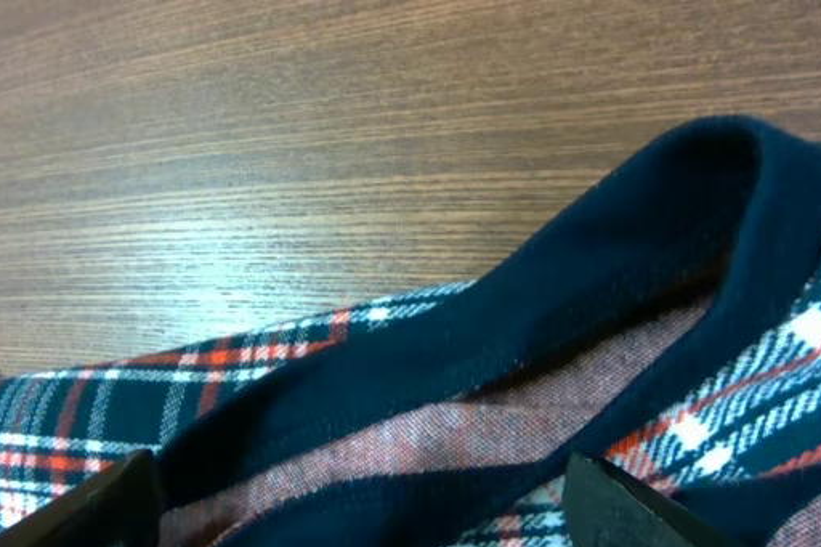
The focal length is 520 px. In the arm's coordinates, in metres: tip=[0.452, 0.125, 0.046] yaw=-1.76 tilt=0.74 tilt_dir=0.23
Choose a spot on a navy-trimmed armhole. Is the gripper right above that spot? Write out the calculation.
Navy-trimmed armhole: pixel (735, 191)
Going straight down, the gripper lands at: (425, 461)
Gap right in the picture ≈ 0.071 m
Gap up in the picture ≈ 0.057 m
Picture right, in the arm's axes = (cos(yaw), sin(yaw)) = (cos(-1.76), sin(-1.76)) = (-0.188, -0.982)
Picture up, in the arm's axes = (-sin(yaw), cos(yaw)) = (0.982, -0.188)
Move = gap right * picture right + gap up * picture up = 0.071 * (-0.188, -0.982) + 0.057 * (0.982, -0.188) = (0.043, -0.080) m
Target = tip + move = (0.452, 0.125) + (0.043, -0.080) = (0.495, 0.045) m
Length of the move = sqrt(0.043^2 + (-0.080)^2) = 0.091 m
Lined up (within 0.02 m)? 0.091 >= 0.02, so no
